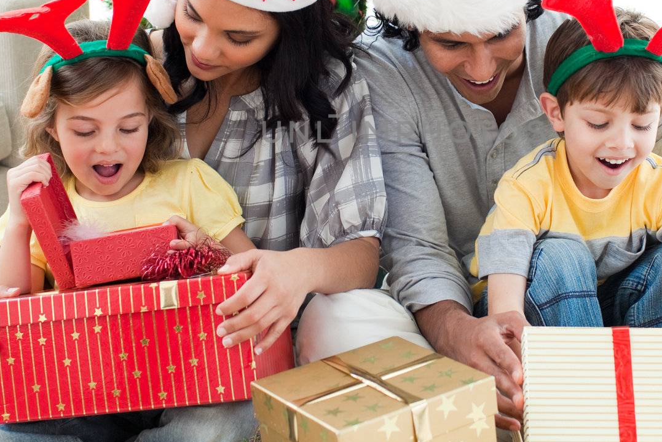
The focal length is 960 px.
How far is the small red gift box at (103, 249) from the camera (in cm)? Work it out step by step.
Edge pixels: (20, 197), (144, 267)
Real span ≈ 20.4 cm
Span in pixels = sqrt((144 - 20)^2 + (267 - 197)^2) = 142 px
Distance = focal length * real span / span in pixels = 960 * 20.4 / 142 = 137.9 cm
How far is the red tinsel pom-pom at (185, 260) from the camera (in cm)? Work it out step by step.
Edge pixels: (141, 269), (229, 254)
Real span ≈ 12.9 cm
Span in pixels = sqrt((229 - 141)^2 + (269 - 254)^2) = 89 px
Distance = focal length * real span / span in pixels = 960 * 12.9 / 89 = 139.1 cm
